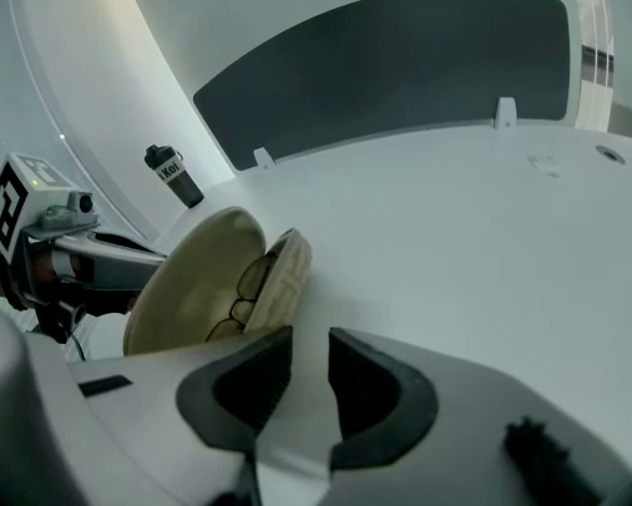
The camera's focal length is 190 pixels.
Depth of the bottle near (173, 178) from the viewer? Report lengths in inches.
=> Roughly 17.2 in.
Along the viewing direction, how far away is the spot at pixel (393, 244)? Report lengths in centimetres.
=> Roughly 18.0 cm.
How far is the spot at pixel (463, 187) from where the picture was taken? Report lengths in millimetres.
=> Roughly 185 mm.
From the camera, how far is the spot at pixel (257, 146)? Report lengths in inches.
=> Roughly 16.0 in.
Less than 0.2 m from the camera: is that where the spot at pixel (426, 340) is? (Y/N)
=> Y.
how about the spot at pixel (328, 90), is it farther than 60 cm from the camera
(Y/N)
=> N.
